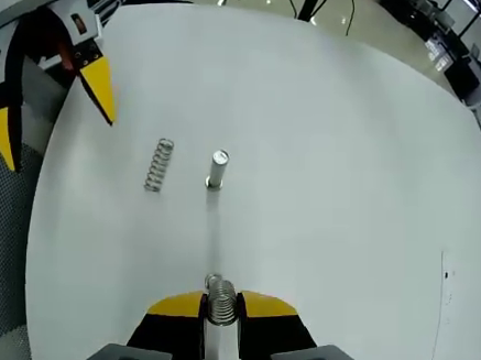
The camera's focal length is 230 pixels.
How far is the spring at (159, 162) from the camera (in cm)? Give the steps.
Real size ≈ 5.6 cm
Opposite edges: (150, 191), (167, 138)
Apparent size = √((167 − 150)² + (191 − 138)²) = 56 px
Depth = focal length × real size / apparent size = 230 × 5.6 / 56 = 23.0 cm
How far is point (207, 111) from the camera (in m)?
0.25
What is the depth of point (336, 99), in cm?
28.5
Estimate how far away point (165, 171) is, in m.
0.23
